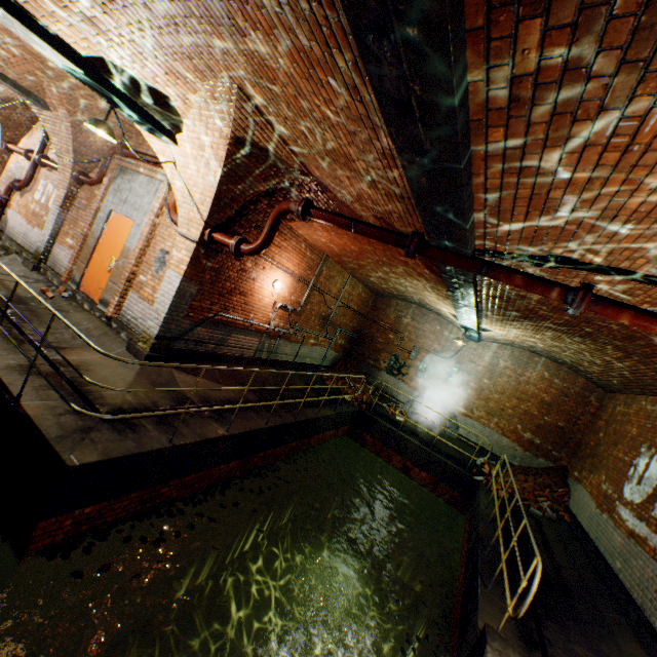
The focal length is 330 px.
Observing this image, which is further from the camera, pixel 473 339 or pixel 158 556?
pixel 473 339

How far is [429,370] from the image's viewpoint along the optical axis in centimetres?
1379

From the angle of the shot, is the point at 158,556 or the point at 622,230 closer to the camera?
the point at 622,230

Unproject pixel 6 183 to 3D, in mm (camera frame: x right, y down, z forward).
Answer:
(-10654, -4809, 10875)

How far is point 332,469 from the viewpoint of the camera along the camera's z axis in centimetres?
1279

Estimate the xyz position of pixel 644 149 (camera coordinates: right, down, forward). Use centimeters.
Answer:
(199, -113, 207)

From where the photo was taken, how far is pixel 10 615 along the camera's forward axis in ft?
13.2

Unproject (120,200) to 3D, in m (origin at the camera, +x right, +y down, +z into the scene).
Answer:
(-4.94, -3.04, 7.80)

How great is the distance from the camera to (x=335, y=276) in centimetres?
1164

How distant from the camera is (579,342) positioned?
7816 mm

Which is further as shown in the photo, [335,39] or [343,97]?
[343,97]

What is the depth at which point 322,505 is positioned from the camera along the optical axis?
1273 centimetres

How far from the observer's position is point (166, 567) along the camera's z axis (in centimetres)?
639

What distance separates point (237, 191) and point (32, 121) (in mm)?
10179

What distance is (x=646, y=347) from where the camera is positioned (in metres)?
5.91

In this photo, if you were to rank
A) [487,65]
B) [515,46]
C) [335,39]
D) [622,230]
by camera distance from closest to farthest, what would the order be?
1. [515,46]
2. [487,65]
3. [335,39]
4. [622,230]

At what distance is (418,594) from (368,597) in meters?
1.72

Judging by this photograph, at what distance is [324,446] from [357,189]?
331 inches

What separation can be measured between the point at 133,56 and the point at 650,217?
5.66 metres

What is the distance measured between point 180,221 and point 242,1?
15.0 ft

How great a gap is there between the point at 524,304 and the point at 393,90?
5.57 metres

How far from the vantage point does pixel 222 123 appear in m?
4.56

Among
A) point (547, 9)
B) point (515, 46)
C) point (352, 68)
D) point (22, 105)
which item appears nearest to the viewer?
point (547, 9)
